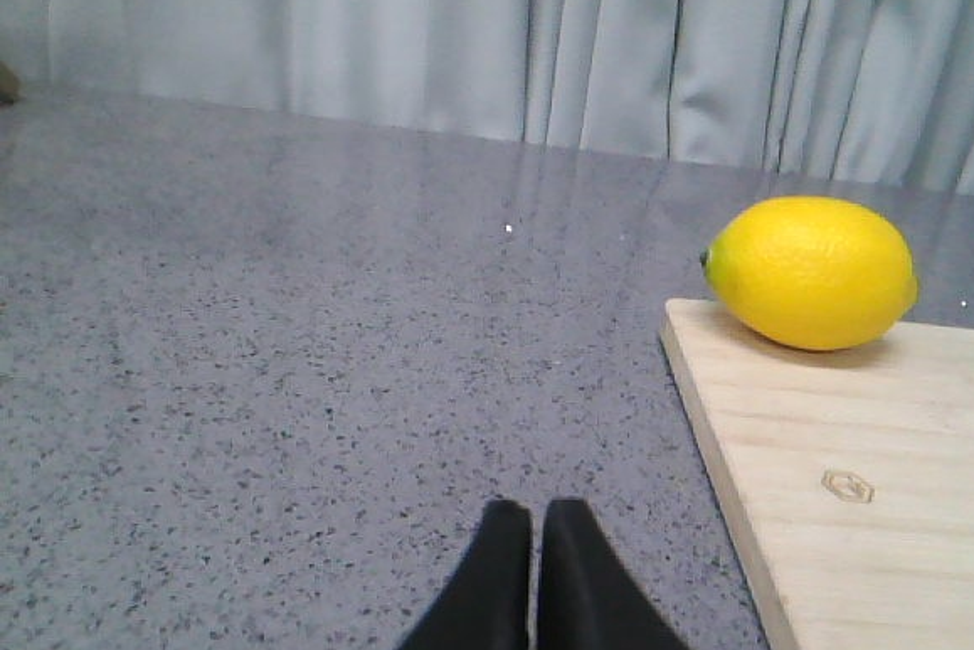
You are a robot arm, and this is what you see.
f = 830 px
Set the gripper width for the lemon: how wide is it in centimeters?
8.5

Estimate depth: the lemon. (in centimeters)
33.3

